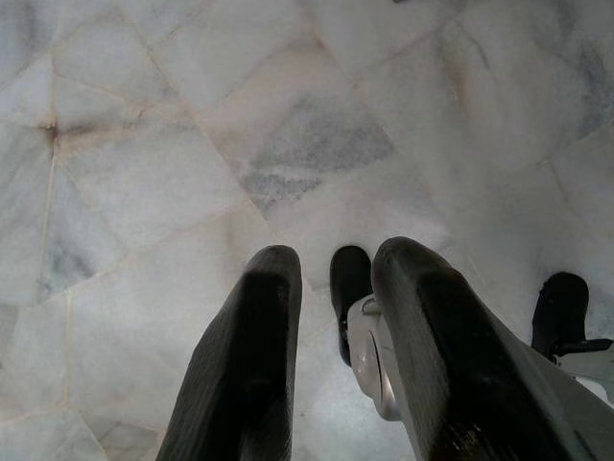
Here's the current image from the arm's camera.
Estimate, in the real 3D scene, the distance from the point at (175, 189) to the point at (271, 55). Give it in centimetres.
28.7 cm
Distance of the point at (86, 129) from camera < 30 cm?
No
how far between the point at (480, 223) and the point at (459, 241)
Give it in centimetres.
4.6 cm
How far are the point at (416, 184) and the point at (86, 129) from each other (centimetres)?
59.0 cm
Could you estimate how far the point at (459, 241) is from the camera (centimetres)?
65.3 cm
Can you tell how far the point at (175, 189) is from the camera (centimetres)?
68.0 cm
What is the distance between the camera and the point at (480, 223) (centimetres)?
65.1 cm
